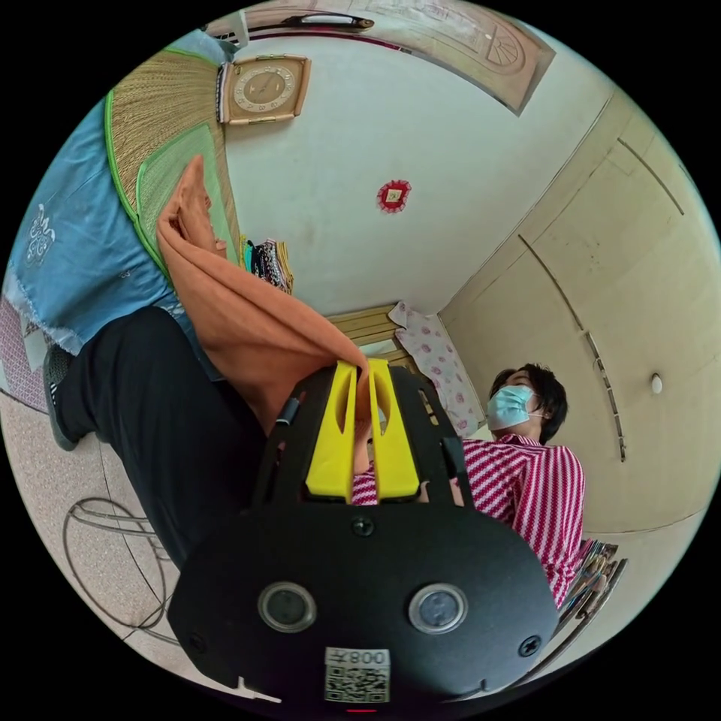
depth at the spot at [444, 186]	5 feet.
measured distance the spot at [550, 331] to the spot at [366, 253]	8 feet.
depth of the spot at [433, 286]	10 feet.
measured depth of the spot at [467, 266]	9 feet.
lens-to-spot at [366, 253] distance	7 feet.
the spot at [507, 345] distance to camera	9 feet.
the spot at [550, 331] range from camera	7 feet.
